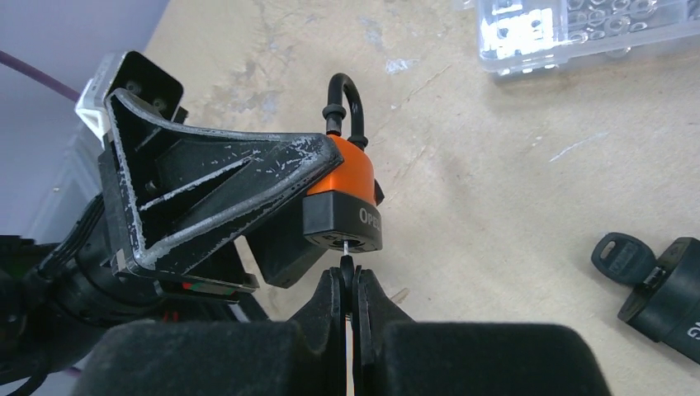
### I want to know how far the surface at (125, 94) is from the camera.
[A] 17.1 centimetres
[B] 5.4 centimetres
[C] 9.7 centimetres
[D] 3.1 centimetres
[A]

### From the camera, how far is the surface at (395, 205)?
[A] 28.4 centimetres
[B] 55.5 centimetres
[A]

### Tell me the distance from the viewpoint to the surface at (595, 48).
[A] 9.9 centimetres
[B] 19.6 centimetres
[B]

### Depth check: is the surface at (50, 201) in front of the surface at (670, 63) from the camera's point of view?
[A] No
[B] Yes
[A]

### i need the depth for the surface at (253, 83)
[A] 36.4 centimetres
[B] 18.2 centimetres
[A]

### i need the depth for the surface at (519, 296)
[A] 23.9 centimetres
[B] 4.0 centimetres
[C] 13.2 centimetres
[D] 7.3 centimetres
[A]

